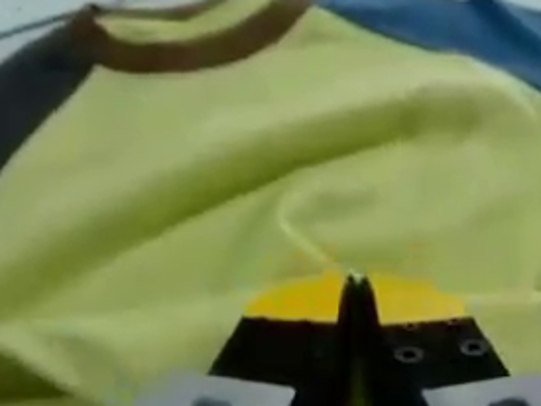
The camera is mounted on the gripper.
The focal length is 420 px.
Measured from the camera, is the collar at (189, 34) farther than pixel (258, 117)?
yes
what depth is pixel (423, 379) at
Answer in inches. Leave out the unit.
2.7
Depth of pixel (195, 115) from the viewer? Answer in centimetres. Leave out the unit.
16.3
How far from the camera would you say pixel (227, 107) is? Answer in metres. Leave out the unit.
0.165
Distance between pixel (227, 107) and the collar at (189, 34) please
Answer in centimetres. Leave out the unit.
5.3
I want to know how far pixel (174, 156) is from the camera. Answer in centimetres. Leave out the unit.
15.0
